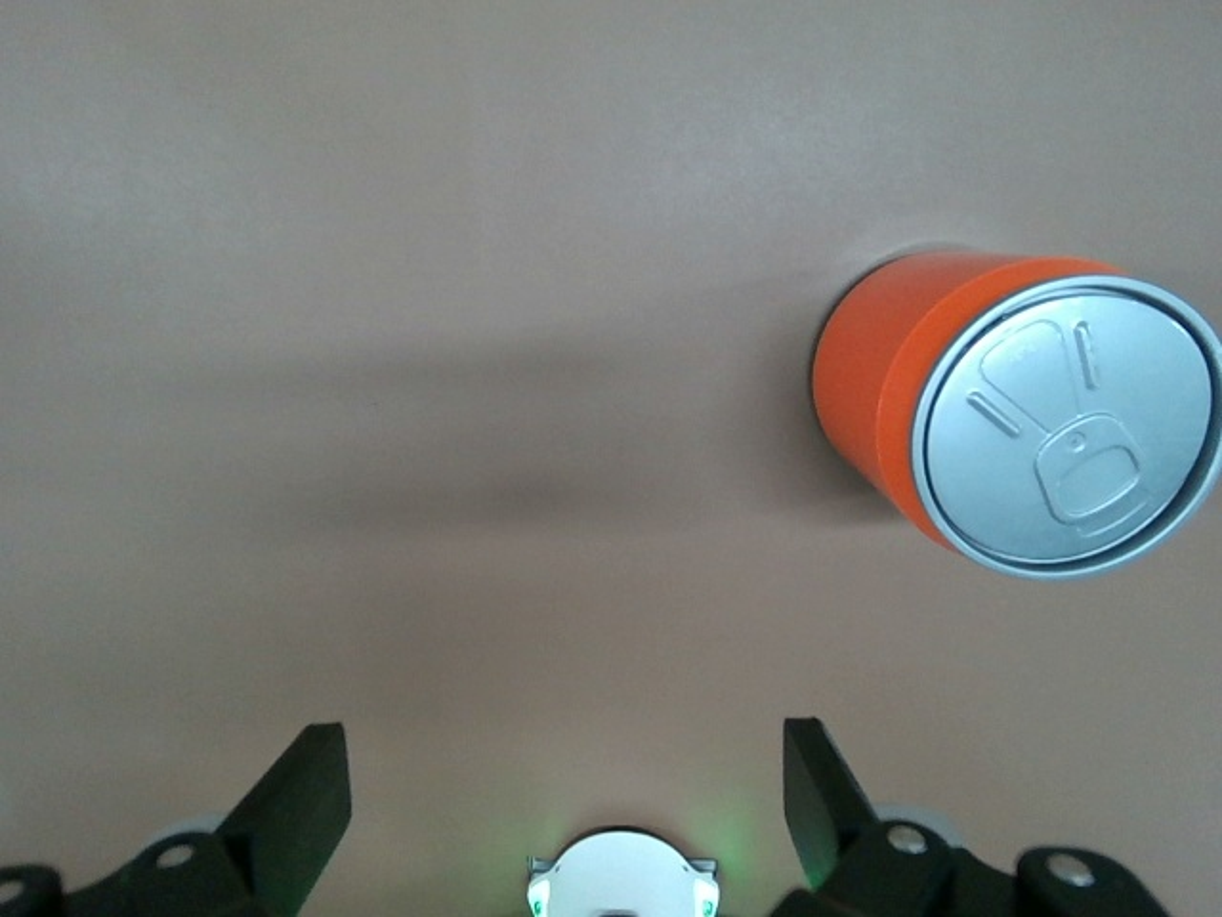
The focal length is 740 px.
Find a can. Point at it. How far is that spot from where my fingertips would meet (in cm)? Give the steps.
Where the fingertips would meet: at (567, 730), depth ≈ 16.4 cm
Can: at (1024, 400), depth ≈ 38.0 cm
Ahead = object depth - fingertip depth = 38.0 - 16.4 = 21.6 cm
Right of the fingertips ≈ 22.2 cm
Down from the fingertips ≈ -9.1 cm
Straight-line distance = √(ahead² + right² + down²) = √(21.6² + 22.2² + (-9.1)²) = 32.3 cm
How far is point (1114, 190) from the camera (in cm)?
53.5
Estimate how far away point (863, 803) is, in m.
0.11
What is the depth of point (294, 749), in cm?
16.8
